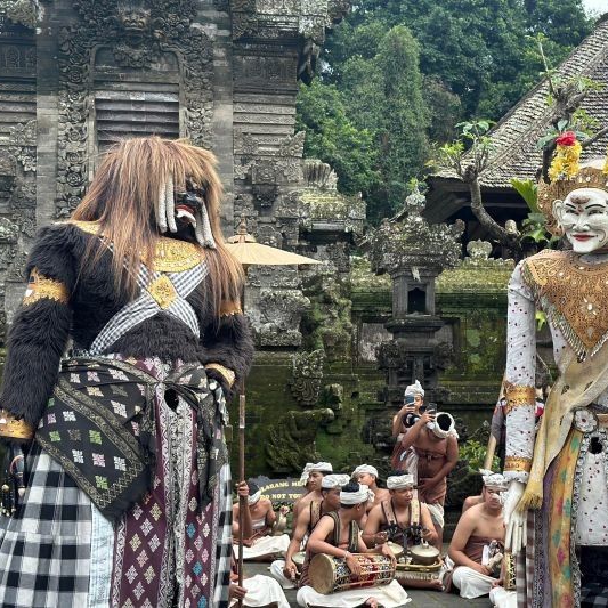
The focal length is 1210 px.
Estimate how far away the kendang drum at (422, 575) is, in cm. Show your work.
Opposite edges: (395, 571), (442, 574)
Real size ≈ 36.3 cm
Apparent size = √((442 − 395)² + (574 − 571)²) = 47 px
Depth = focal length × real size ÷ apparent size = 1210 × 36.3 ÷ 47 = 934.5 cm
